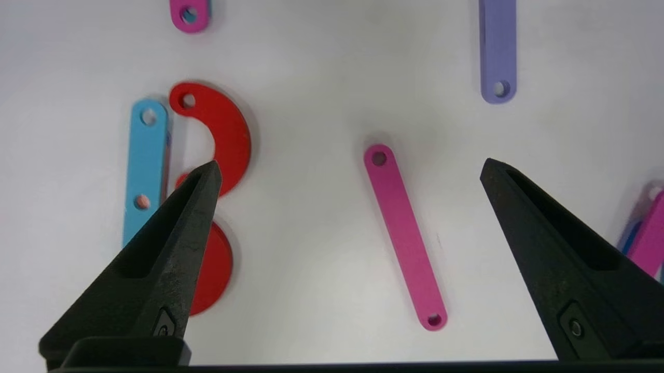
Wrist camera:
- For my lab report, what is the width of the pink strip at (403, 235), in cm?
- Around 1.9 cm, I'd say.
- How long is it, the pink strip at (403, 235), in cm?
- I'd put the pink strip at (403, 235) at 12.8 cm.
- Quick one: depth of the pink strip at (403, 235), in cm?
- I'd say 20.7 cm.
